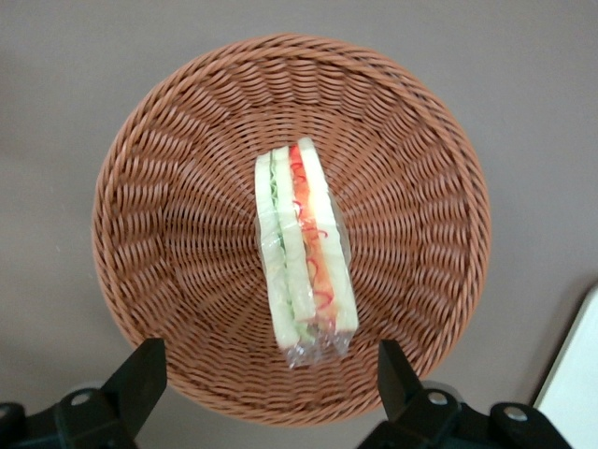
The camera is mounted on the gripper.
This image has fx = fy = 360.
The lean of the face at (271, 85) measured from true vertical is 28°.
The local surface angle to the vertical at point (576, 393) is 89°.
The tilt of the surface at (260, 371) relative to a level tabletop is 58°.
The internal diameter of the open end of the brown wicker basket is 27.2 cm.
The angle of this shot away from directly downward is 9°.
